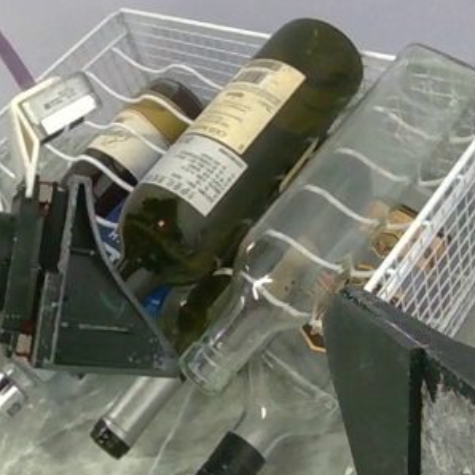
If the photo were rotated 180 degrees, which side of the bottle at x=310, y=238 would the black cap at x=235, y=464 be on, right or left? right
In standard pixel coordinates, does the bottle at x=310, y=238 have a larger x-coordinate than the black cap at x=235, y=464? yes
